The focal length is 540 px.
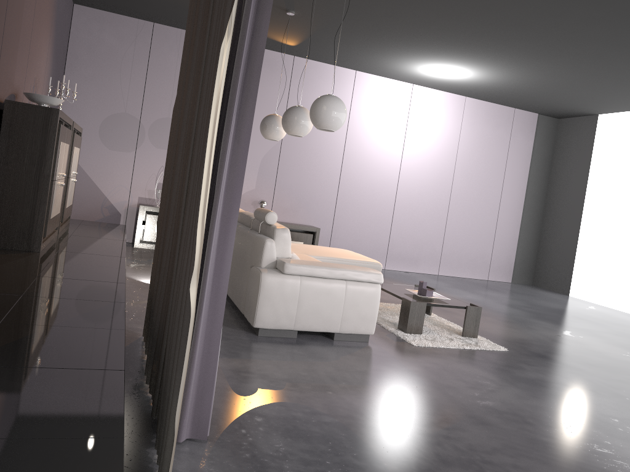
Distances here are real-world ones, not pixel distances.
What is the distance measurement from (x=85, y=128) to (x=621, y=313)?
7856mm

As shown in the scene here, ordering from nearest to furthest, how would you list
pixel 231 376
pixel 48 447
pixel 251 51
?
pixel 48 447 → pixel 251 51 → pixel 231 376

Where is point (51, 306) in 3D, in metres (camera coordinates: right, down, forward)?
(-1.28, 0.47, 2.65)

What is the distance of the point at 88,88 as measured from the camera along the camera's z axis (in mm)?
7141

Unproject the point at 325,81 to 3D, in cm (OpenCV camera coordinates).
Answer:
(16, -192, 820)

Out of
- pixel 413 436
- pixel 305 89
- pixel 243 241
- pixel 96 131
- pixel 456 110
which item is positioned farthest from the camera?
pixel 456 110

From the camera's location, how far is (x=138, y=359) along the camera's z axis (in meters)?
2.95

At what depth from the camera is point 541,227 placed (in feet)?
31.9

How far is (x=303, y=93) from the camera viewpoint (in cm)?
809

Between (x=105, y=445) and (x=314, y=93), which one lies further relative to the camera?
(x=314, y=93)

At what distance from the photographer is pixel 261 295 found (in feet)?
12.2

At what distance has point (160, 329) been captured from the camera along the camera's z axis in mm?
2476

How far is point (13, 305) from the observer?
8.43ft

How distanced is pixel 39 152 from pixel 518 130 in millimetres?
7789

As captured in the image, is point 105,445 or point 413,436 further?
point 413,436

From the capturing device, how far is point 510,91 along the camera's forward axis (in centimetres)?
819

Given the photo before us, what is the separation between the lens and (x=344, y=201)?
8.44 m

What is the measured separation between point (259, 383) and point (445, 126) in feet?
22.6

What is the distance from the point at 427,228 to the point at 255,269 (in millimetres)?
5560

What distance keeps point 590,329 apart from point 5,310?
5.77 m

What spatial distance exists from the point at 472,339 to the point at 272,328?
6.01 ft

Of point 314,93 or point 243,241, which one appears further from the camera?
point 314,93

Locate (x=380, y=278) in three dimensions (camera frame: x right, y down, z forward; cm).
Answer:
(48, 51, 401)
